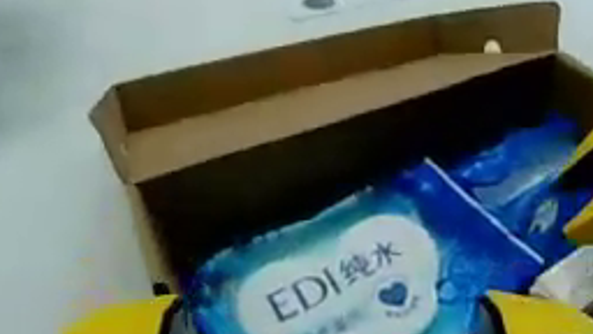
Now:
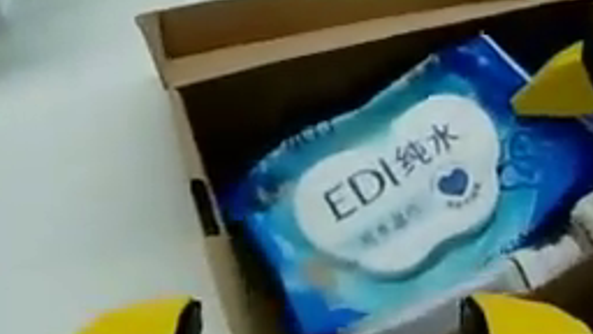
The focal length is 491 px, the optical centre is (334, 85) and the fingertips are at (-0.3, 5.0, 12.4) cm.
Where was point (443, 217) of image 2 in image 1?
[382, 324]
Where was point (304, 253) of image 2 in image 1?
out of view
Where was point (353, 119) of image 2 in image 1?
[301, 228]
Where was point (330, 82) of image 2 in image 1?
[285, 171]
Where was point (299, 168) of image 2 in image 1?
[245, 269]
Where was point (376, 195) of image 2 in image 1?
[318, 301]
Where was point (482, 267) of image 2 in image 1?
out of view
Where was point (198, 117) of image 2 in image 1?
[156, 211]
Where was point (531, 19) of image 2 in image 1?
[495, 86]
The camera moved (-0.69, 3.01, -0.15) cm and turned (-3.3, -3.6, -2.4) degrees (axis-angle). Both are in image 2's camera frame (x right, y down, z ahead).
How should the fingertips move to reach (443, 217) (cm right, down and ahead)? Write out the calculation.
In image 1: (382, 324)
Lens distortion: too large to triangulate
Estimated depth: about 21.1 cm
Right of the camera: about 4.9 cm
Down from the camera: about 5.9 cm
Offset = (right, down, depth) - fingertips = (4.9, 5.9, 21.1) - (-0.3, 5.0, 12.4) = (5.2, 0.9, 8.7) cm
If I closed now, would that point be between the fingertips? no
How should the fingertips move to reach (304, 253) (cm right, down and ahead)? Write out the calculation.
In image 1: out of view, so can't triangulate
Estimated depth: about 20.8 cm
Right of the camera: about -1.3 cm
Down from the camera: about 7.4 cm
Offset = (right, down, depth) - fingertips = (-1.3, 7.4, 20.8) - (-0.3, 5.0, 12.4) = (-1.0, 2.4, 8.4) cm
If I closed now, would that point be between the fingertips? no
